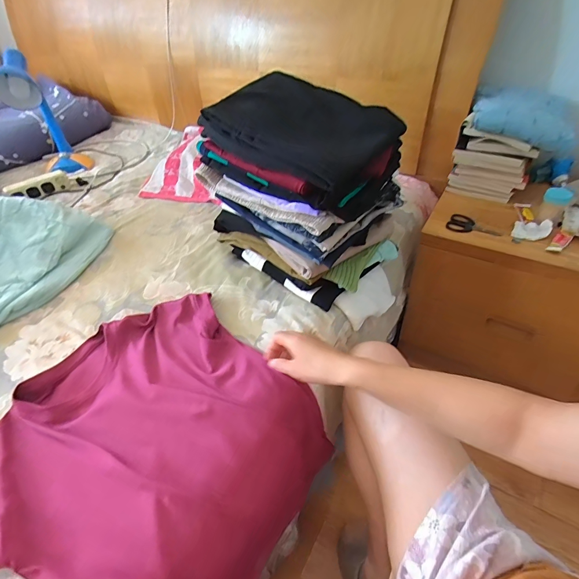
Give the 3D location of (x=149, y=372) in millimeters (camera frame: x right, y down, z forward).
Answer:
(-236, 140, 597)

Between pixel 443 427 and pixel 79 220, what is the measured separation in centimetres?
88.1

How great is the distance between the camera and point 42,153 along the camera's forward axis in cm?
130.2

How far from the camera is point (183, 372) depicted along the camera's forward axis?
59.5 centimetres

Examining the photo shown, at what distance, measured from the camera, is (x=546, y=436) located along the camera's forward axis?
35.7 cm

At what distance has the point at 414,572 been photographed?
455 millimetres

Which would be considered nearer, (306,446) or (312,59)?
(306,446)

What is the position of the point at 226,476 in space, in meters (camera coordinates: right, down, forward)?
(-0.086, 0.254, 0.481)

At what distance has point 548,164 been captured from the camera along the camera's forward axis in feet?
2.870

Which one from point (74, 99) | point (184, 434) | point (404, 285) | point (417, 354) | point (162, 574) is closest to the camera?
point (162, 574)

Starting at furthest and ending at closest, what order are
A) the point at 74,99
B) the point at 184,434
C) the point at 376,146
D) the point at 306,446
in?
1. the point at 74,99
2. the point at 376,146
3. the point at 306,446
4. the point at 184,434

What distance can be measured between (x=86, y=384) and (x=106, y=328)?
109 millimetres

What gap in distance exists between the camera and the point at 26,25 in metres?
1.496

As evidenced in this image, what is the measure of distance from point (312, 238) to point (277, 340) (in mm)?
185

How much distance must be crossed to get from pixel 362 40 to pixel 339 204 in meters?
0.568

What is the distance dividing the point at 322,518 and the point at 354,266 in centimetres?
57.6

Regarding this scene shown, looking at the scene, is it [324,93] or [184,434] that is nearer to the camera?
[184,434]

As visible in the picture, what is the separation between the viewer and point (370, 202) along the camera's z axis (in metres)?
0.605

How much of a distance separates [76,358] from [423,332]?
833 mm

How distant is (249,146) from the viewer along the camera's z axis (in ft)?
1.912

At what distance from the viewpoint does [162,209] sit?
1032mm

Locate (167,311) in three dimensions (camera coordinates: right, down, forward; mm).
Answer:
(-238, 42, 690)
